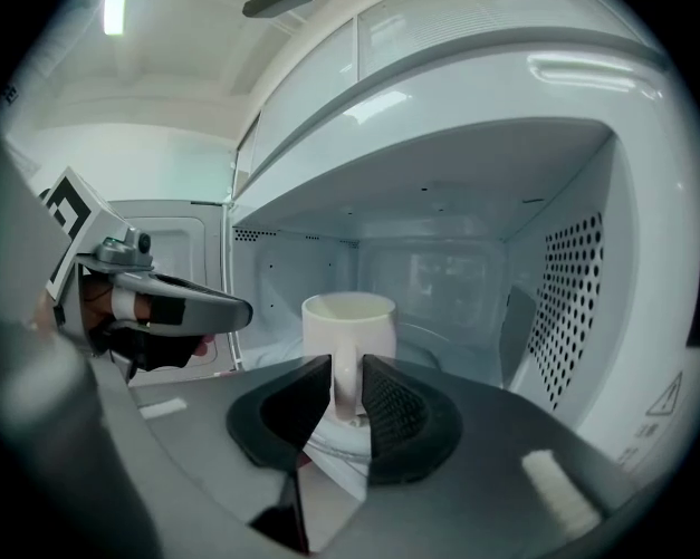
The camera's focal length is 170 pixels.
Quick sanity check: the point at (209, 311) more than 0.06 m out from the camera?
yep
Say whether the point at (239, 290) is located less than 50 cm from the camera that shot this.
yep
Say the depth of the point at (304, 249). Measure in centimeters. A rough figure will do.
28 cm
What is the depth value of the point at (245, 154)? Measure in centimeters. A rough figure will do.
185 cm
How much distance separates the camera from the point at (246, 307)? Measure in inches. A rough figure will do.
5 in
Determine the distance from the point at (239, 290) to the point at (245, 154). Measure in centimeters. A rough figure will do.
279 cm
